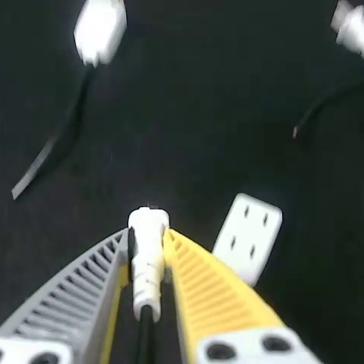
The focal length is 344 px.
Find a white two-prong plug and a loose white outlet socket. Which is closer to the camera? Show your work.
White two-prong plug: at (148, 255), depth ≈ 11.9 cm
Loose white outlet socket: at (249, 237), depth ≈ 20.9 cm
Comparison: 11.9 < 20.9
Closer to the camera: white two-prong plug
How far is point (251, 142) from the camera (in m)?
0.249
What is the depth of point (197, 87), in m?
0.267
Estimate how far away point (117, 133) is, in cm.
25.4
